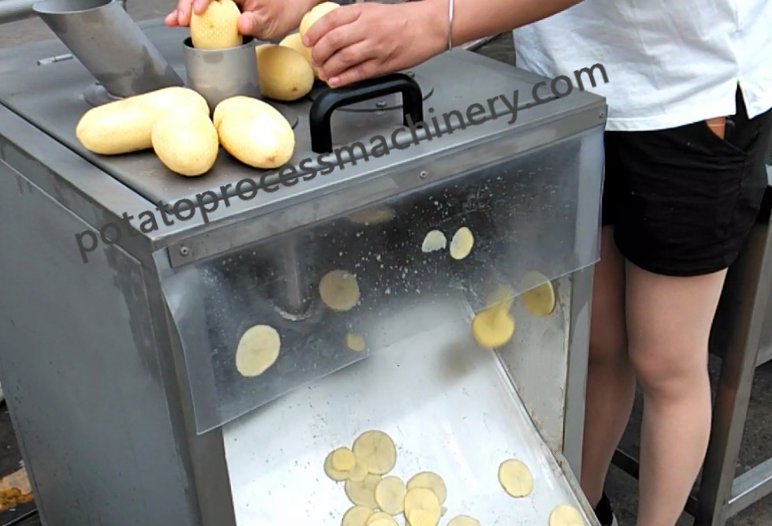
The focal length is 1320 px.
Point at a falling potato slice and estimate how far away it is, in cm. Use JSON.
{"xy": [257, 350], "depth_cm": 134.5}
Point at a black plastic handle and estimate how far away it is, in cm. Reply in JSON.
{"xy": [360, 96], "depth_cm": 135.1}
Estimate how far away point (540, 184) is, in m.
1.49
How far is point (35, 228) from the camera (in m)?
1.44
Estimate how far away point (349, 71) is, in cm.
138.3
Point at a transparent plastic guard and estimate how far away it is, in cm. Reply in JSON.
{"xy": [383, 272], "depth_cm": 141.0}
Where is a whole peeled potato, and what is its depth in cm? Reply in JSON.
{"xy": [133, 119], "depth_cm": 133.3}
